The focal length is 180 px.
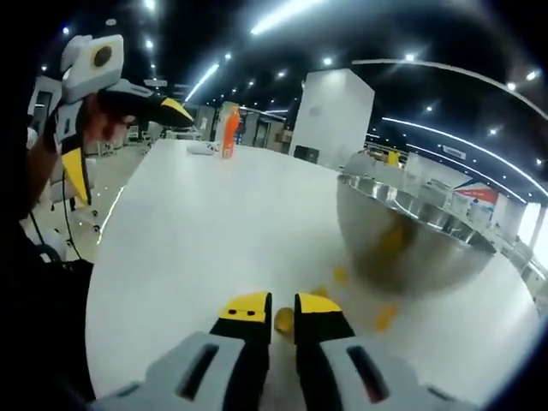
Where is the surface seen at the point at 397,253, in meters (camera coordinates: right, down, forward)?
(0.076, 0.031, 0.098)

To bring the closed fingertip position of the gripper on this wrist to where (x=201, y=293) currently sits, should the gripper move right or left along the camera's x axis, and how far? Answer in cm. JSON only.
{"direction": "left", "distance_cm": 6.8}

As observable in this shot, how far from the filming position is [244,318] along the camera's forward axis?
0.227ft

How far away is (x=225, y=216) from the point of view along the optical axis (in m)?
0.231

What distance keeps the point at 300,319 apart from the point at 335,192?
0.518 metres

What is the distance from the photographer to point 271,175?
568mm

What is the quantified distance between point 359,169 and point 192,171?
7.512ft

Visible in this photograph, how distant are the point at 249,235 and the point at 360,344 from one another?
16.6cm

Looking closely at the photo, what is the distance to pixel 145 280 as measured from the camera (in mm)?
96

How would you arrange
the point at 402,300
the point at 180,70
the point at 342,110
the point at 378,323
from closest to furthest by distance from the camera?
the point at 378,323 → the point at 402,300 → the point at 342,110 → the point at 180,70

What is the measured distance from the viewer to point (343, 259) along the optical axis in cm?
19.3

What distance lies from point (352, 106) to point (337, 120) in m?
0.519

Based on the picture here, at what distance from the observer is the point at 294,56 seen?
8.705 feet

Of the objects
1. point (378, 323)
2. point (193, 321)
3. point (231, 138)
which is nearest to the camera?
point (193, 321)

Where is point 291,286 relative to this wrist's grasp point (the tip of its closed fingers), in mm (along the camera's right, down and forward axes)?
(-4, 11, 11)

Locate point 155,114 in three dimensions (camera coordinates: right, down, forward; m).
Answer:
(-0.140, -0.102, 0.145)

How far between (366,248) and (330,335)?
8.0 cm

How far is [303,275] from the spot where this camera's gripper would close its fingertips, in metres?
0.030

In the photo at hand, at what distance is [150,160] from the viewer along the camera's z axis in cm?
44.5

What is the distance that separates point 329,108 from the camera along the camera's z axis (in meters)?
2.745

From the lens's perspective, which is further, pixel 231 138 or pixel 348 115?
pixel 348 115

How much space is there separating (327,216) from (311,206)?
45 millimetres

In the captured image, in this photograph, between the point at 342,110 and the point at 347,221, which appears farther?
the point at 342,110

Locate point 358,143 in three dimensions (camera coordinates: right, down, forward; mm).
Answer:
(1503, -1235, 3196)

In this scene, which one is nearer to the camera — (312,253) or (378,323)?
(378,323)

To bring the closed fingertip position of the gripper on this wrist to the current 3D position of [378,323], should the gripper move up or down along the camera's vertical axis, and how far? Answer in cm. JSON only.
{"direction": "down", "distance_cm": 3.9}

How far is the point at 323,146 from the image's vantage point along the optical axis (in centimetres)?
290.5
